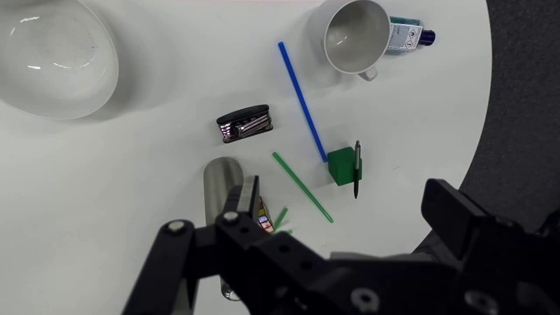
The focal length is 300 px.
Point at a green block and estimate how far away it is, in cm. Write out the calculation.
Location: (341, 158)
Edges: (340, 149), (344, 184)
Apparent size = √((344 - 340)² + (184 - 149)²) = 35 px
Physical size ≈ 6.8 cm
Distance = focal length × physical size / apparent size = 300 × 6.8 / 35 = 58.3 cm
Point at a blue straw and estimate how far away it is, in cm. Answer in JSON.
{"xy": [281, 44], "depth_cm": 45.5}
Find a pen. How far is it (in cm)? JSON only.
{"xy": [358, 147], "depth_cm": 52.5}
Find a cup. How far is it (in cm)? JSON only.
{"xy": [348, 22], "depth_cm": 45.1}
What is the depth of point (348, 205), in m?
0.685
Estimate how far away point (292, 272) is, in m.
0.081
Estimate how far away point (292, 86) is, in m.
0.498
